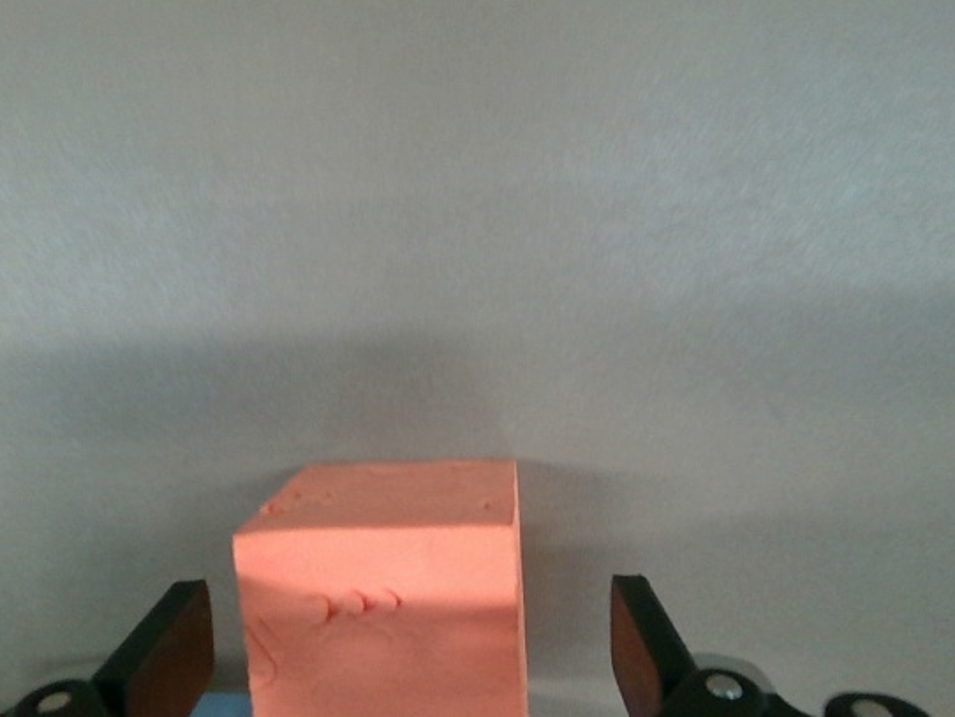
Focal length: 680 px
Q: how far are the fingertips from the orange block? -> 2.8cm
